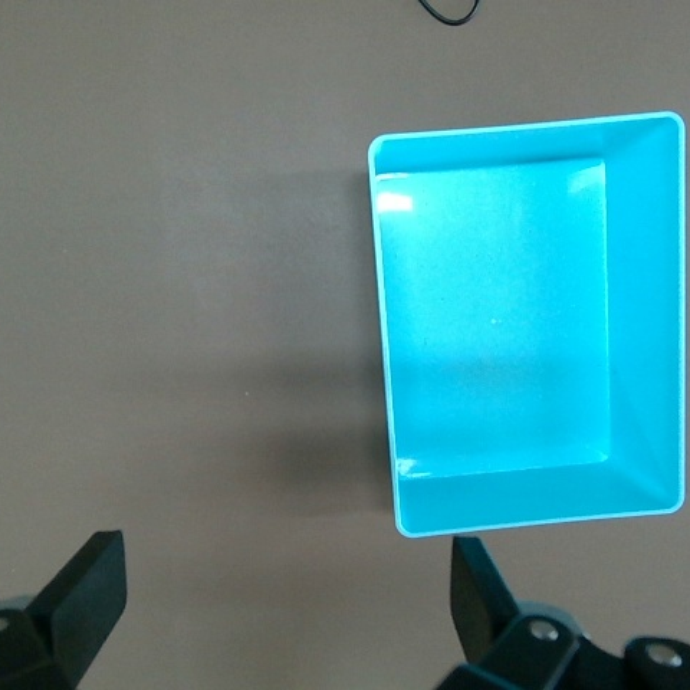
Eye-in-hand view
The lateral move that lines the hand up with the blue box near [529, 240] is 20 cm to the right.
The along-axis distance from the fingertips to the blue box works out to 38 cm.
